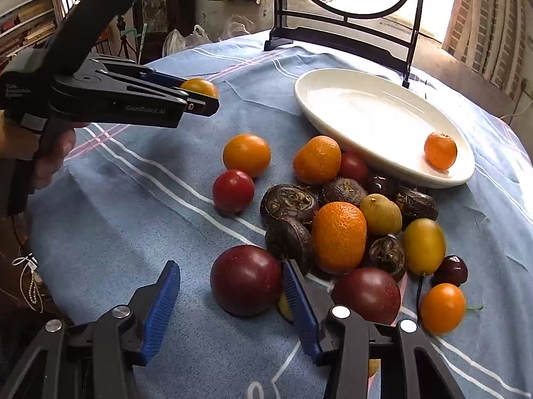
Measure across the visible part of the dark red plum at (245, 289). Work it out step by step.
Physical size ≈ 3.8 cm
Endpoints: (245, 244), (246, 317)
Apparent size = √((246 − 245)² + (317 − 244)²) = 73 px
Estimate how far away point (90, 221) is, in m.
0.161
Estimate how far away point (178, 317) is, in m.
0.118
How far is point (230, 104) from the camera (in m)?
0.290
